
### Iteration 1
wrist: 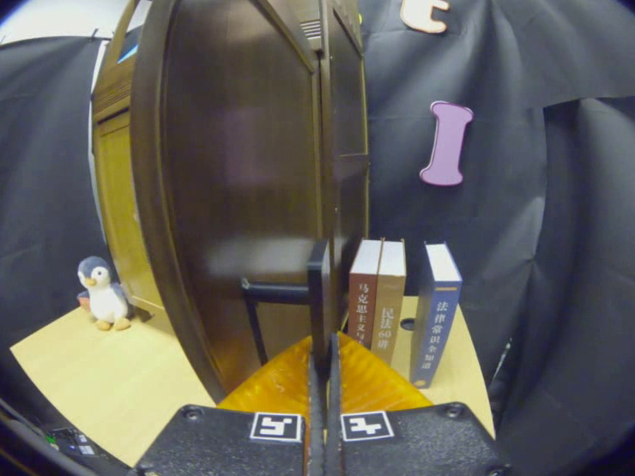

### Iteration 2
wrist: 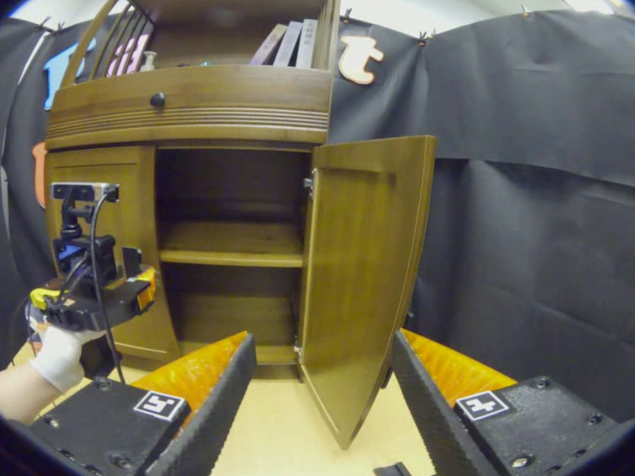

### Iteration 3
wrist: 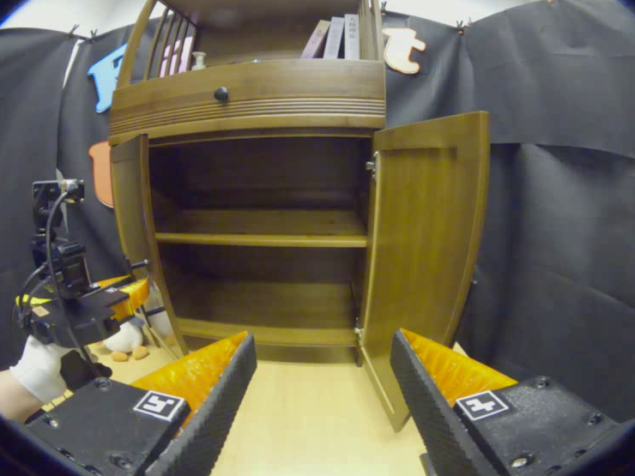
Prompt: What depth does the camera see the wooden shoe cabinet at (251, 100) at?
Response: Estimated at 412 millimetres.

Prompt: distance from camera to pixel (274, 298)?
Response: 815 millimetres.

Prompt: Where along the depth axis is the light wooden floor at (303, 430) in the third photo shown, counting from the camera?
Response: Estimated at 413 millimetres.

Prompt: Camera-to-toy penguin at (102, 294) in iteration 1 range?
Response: Approximately 565 millimetres.

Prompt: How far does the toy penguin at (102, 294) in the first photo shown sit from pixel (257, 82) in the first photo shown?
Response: About 757 millimetres apart.

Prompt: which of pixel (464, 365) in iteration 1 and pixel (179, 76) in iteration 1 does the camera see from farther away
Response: Pixel (464, 365) in iteration 1, by depth.

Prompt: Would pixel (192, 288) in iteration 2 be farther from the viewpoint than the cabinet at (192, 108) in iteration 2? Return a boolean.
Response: true

